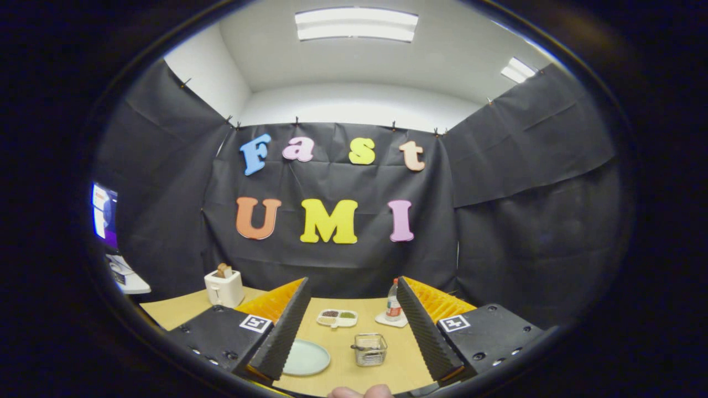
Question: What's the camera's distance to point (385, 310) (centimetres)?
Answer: approx. 67 centimetres

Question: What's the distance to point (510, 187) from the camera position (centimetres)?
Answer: approx. 71 centimetres

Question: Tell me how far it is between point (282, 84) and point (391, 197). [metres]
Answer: approx. 2.29 metres

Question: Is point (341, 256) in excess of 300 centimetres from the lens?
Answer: nope

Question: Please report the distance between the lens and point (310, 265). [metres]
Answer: approx. 0.97 metres

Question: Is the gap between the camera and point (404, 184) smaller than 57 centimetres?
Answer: nope

